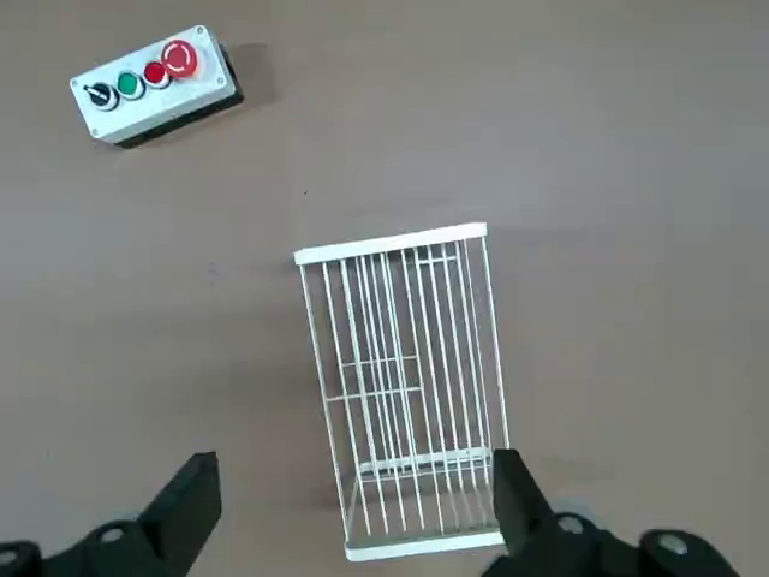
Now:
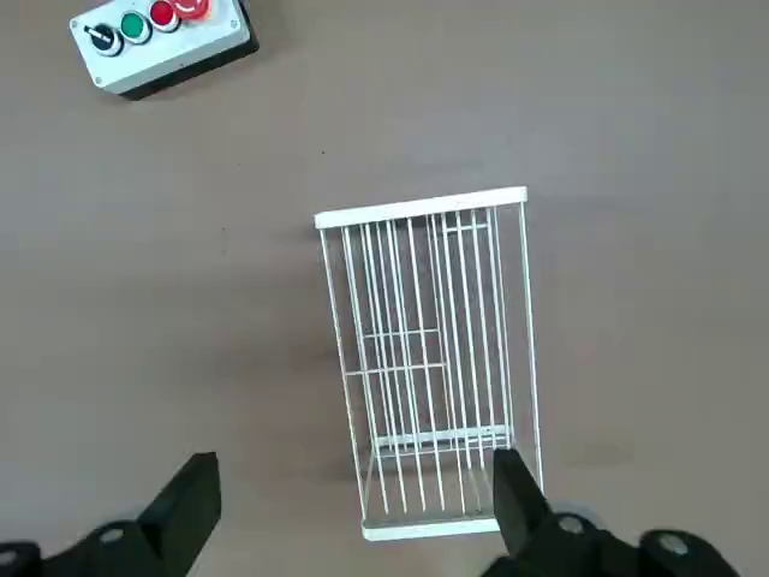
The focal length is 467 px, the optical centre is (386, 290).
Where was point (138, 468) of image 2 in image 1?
[125, 501]
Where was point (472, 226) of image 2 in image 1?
[443, 258]
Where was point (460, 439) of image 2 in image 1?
[440, 462]
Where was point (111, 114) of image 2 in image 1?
[104, 162]
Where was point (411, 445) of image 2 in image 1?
[393, 469]
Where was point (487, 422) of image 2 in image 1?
[464, 445]
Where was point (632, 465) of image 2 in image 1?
[604, 482]
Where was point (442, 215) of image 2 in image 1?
[414, 249]
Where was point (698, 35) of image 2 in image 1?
[636, 87]
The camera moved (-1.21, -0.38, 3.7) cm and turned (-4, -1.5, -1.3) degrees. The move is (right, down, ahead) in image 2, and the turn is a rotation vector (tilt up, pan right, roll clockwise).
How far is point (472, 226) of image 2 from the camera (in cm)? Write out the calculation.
Same point in image 1: (443, 258)
Lens distortion: small
Corrected for the turn = (443, 258) rotated by (4, 1.5, 1.3) degrees = (457, 226)
Parallax in x = 457 − 472 = -15 px
Pixels from centre = 457 − 386 = 71 px
Depth = (focal length × move right − pixels from centre × move ahead) ÷ parallax = (467 × (-1.21) − 71 × 3.7) ÷ (-15) = (-565.07 − 262.7) ÷ (-15) = -827.77 ÷ (-15) = 55.2 cm
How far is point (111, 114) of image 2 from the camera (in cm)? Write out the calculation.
Same point in image 1: (104, 162)
Lens distortion: small
Corrected for the turn = (104, 162) rotated by (4, 1.5, 1.3) degrees = (118, 122)
Parallax in y = 122 − 114 = 8 px, too small to triangulate
Depth ≈ 55.4 cm
